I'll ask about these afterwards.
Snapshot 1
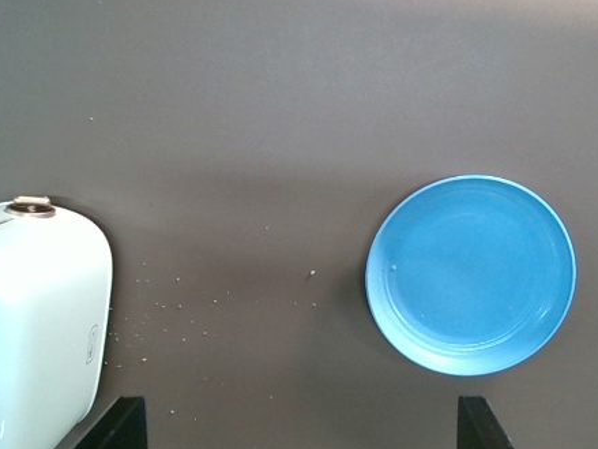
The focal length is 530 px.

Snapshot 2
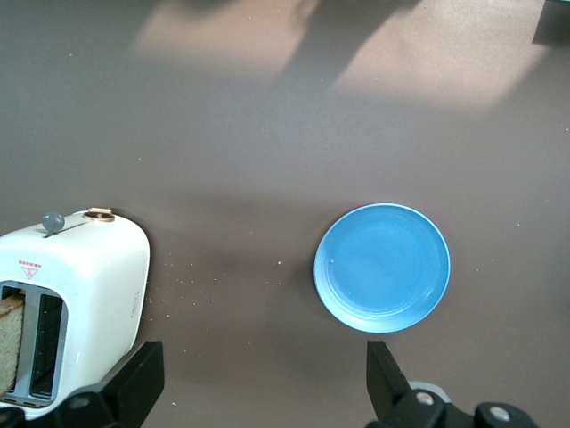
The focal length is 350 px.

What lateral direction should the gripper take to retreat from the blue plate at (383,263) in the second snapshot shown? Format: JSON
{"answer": "left"}
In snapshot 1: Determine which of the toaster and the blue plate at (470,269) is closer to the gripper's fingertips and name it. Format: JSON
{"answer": "toaster"}
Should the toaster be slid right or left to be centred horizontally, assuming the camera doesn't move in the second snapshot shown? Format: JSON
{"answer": "right"}
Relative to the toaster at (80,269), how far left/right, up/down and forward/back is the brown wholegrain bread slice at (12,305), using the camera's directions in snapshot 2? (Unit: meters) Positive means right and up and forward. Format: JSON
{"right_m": -0.07, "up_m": -0.04, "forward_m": 0.00}
